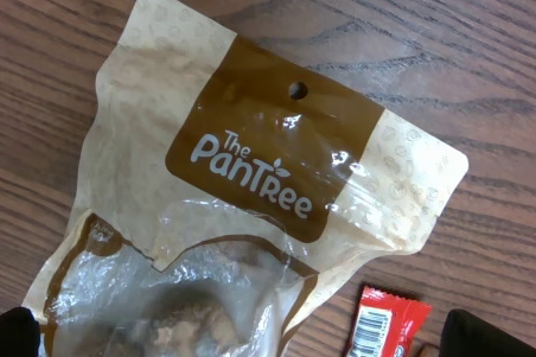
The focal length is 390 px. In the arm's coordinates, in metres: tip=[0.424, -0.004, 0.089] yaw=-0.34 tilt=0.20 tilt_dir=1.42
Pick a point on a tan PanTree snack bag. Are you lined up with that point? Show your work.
Tan PanTree snack bag: pixel (261, 182)
Going straight down, the gripper lands at: (238, 234)
Gap right in the image ≈ 0.008 m
Gap up in the image ≈ 0.022 m
Image right, in the arm's axes = (cos(yaw), sin(yaw)) = (cos(-0.34), sin(-0.34)) = (0.943, -0.333)
Image up, in the arm's axes = (-sin(yaw), cos(yaw)) = (0.333, 0.943)
Move = gap right × image right + gap up × image up = 0.008 × (0.943, -0.333) + 0.022 × (0.333, 0.943) = (0.015, 0.018) m
New position = tip + move = (0.424, -0.004) + (0.015, 0.018) = (0.439, 0.014) m
Length of the move = √(0.015² + 0.018²) = 0.023 m
Lined up (within 0.02 m)? 0.023 ≥ 0.02, so no
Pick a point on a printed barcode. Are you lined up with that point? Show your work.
Printed barcode: pixel (374, 319)
Going straight down, the gripper lands at: (238, 234)
Gap right in the image ≈ 0.067 m
Gap up in the image ≈ -0.051 m
Image right, in the arm's axes = (cos(yaw), sin(yaw)) = (cos(-0.34), sin(-0.34)) = (0.943, -0.333)
Image up, in the arm's axes = (-sin(yaw), cos(yaw)) = (0.333, 0.943)
Move = gap right × image right + gap up × image up = 0.067 × (0.943, -0.333) + (-0.051) × (0.333, 0.943) = (0.046, -0.070) m
New position = tip + move = (0.424, -0.004) + (0.046, -0.070) = (0.470, -0.074) m
Length of the move = √(0.046² + (-0.070)²) = 0.084 m
Lined up (within 0.02 m)? 0.084 ≥ 0.02, so no
